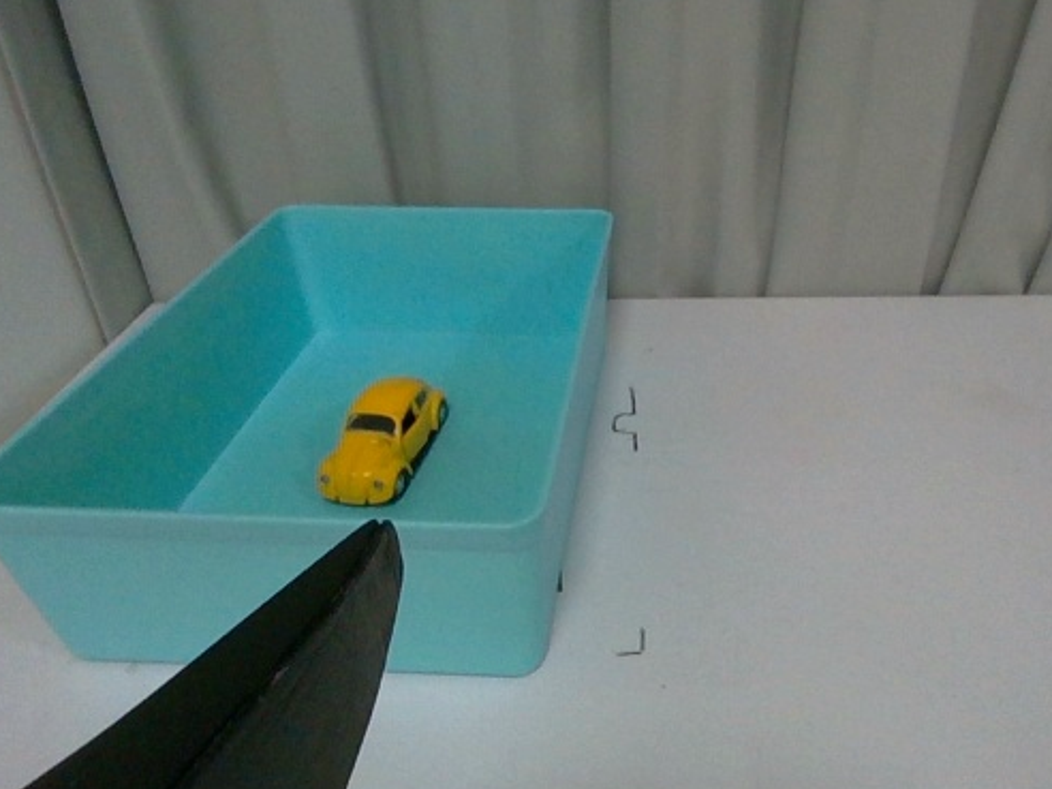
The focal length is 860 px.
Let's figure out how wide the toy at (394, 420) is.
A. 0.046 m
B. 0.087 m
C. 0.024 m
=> A.
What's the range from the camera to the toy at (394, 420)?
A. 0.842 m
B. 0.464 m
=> B.
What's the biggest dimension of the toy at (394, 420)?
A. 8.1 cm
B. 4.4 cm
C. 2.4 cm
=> A.
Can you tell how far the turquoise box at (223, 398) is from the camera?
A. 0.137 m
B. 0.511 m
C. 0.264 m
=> B.
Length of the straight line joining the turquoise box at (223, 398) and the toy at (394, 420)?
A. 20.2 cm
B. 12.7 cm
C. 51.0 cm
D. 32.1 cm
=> B.
